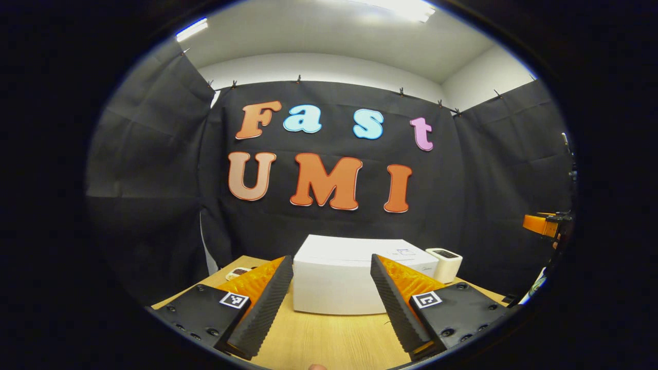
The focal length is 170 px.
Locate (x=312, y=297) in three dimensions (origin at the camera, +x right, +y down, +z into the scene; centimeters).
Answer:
(-4.4, 33.8, 35.8)

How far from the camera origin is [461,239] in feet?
2.734

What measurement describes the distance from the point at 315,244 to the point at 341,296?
206 mm

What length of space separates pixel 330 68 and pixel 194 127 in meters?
1.204

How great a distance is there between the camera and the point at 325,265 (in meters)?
0.362

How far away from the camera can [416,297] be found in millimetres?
63

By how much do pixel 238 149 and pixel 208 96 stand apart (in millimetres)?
668

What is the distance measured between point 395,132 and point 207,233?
4.740 feet

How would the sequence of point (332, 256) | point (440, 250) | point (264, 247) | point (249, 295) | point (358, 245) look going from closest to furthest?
point (249, 295) → point (332, 256) → point (358, 245) → point (440, 250) → point (264, 247)

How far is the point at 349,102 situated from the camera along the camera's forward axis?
37.43 inches

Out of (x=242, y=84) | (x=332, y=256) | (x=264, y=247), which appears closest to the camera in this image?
(x=332, y=256)

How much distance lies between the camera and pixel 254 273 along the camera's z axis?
0.341ft

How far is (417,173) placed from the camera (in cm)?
91.5

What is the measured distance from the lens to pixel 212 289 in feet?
0.205

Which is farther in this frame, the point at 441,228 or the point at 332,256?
the point at 441,228

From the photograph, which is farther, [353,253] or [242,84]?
[242,84]

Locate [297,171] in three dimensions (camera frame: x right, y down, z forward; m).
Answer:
(-0.168, -0.101, 0.866)

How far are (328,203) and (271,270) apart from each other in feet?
2.468

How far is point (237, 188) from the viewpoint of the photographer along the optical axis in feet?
2.805

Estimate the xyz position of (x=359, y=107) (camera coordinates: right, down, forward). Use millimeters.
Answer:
(203, -607, 947)

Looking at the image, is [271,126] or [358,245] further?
[271,126]

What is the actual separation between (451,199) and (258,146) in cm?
130.8

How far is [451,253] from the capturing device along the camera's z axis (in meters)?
0.580
